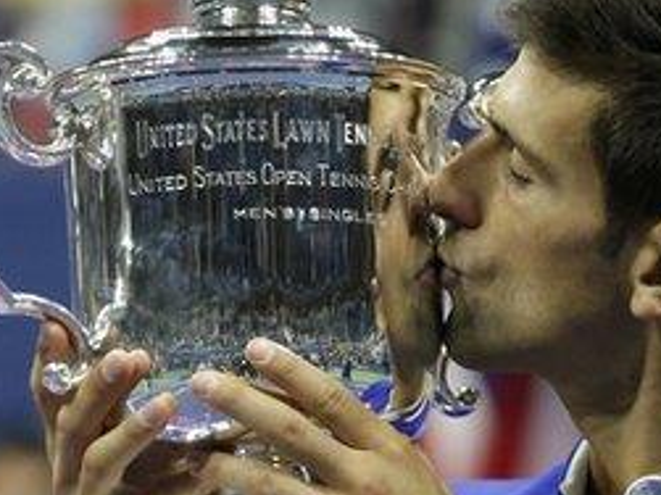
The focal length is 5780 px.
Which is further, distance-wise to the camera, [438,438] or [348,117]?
[438,438]

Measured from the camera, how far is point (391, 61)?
14.9 ft

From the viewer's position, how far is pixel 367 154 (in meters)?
4.54

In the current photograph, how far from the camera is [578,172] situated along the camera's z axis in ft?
14.9

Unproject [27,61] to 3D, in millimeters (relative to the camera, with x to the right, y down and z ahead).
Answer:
(-237, -145, 4526)

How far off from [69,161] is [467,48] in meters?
5.49

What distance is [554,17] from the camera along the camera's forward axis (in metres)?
4.50

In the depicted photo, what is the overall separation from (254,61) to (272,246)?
0.47ft

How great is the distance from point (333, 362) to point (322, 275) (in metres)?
0.07

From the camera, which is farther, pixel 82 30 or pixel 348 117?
pixel 82 30

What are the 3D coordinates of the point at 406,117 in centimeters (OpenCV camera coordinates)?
(6, -10, 462)

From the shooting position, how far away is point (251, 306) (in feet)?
14.5

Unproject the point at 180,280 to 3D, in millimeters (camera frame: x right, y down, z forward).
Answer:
(-116, 25, 4457)

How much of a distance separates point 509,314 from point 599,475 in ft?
1.15

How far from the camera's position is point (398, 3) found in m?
10.2

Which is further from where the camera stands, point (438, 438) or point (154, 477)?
point (438, 438)

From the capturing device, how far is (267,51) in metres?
4.45

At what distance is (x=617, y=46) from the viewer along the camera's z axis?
444 centimetres

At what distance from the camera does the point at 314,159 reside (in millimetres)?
4482

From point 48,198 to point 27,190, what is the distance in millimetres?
46

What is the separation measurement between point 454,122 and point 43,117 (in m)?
5.06
